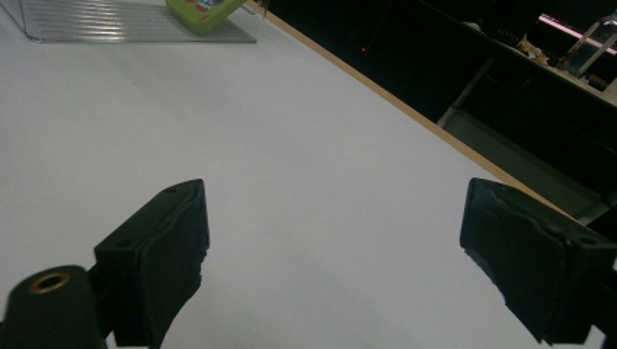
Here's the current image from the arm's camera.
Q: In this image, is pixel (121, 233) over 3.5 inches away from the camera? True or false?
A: false
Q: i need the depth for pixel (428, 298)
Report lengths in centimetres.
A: 21.3 centimetres
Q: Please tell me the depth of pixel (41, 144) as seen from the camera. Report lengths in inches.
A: 7.3 inches
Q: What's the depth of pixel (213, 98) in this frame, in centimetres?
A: 29.2 centimetres
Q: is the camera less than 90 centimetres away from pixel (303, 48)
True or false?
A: true
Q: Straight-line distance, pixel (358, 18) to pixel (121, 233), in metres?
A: 1.905 metres
